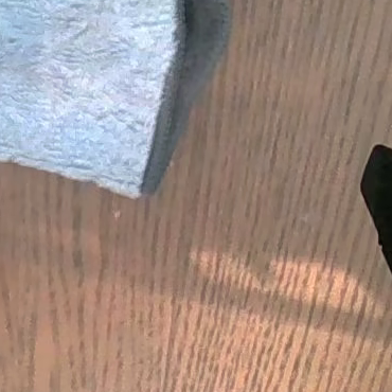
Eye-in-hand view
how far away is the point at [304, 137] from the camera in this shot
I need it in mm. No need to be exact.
281mm

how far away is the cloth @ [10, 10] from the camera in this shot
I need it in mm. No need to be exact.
221mm

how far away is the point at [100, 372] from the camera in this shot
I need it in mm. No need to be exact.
337mm

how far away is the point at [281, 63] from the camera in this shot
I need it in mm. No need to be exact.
266mm

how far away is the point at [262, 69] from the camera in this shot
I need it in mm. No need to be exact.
266mm

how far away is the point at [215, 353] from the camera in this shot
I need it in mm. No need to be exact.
335mm

